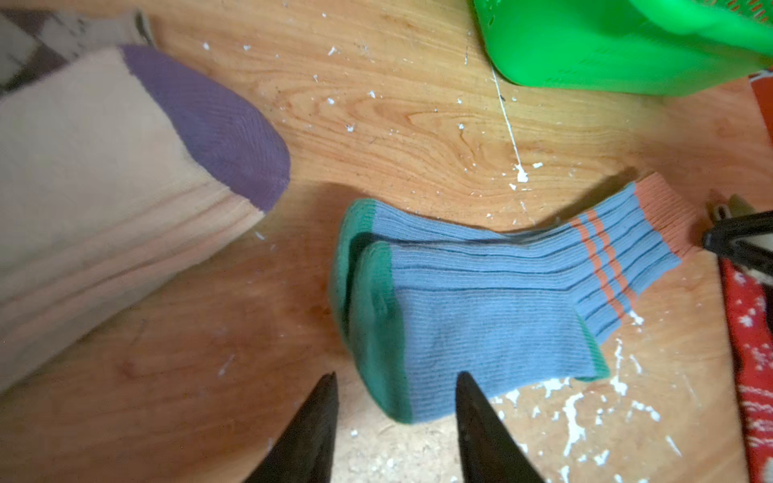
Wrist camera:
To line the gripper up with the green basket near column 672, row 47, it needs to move 7.2 inches right.
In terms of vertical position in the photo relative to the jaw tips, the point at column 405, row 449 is further down.
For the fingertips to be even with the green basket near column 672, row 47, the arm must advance 5.7 inches.
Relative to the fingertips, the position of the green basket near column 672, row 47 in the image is higher.
